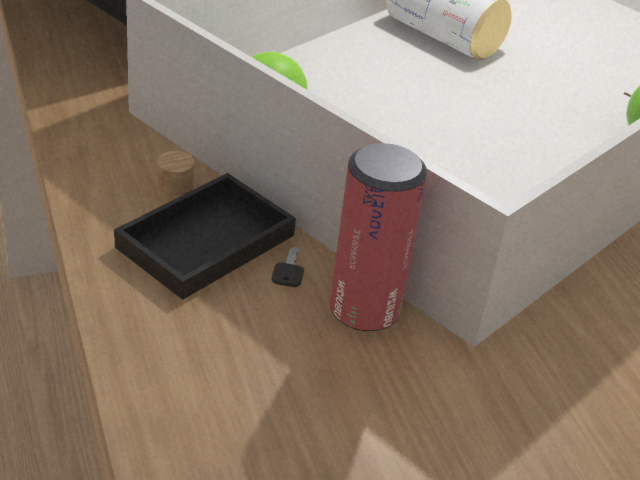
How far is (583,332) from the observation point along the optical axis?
0.792m

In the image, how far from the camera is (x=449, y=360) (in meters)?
0.755

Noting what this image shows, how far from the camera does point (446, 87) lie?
41.40 inches

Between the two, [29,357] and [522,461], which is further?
[29,357]

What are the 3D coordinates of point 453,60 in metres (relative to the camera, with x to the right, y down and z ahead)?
(0.138, -0.186, 1.096)

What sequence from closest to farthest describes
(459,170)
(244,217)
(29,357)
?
(244,217) → (459,170) → (29,357)

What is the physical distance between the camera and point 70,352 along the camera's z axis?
162.3 cm

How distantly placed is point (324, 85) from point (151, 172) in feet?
0.721

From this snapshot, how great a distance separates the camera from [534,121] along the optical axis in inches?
40.02

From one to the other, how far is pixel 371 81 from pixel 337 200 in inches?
10.68

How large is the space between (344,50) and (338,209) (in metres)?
0.327

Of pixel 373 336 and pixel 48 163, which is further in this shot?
pixel 48 163

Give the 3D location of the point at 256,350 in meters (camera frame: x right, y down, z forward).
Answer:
(-0.045, 0.078, 0.745)

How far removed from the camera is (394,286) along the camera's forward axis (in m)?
0.745

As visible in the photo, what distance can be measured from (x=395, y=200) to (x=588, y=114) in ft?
1.366

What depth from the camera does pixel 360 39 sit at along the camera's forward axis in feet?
3.652

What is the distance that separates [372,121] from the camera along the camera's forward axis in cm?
98.9
